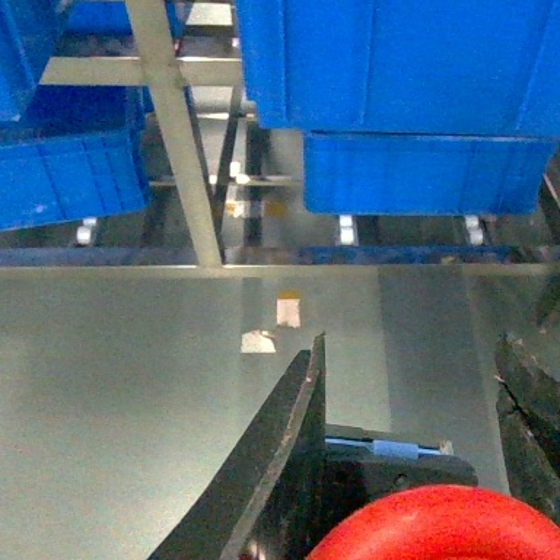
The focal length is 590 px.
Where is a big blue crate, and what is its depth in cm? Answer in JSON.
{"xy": [422, 5], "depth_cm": 43.4}
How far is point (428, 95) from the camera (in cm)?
49.3
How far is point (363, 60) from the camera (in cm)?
46.5
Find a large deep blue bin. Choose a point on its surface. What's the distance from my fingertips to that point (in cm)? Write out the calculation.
Where the fingertips would meet: pixel (404, 374), depth ≈ 10.0 cm
Large deep blue bin: pixel (360, 172), depth ≈ 97.8 cm
Ahead = object depth - fingertip depth = 97.8 - 10.0 = 87.8 cm
Right of the fingertips ≈ 0.3 cm
Down from the fingertips ≈ -13.6 cm
Total distance = √(ahead² + right² + down²) = √(87.8² + 0.3² + (-13.6)²) = 88.8 cm
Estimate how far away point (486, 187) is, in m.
1.012
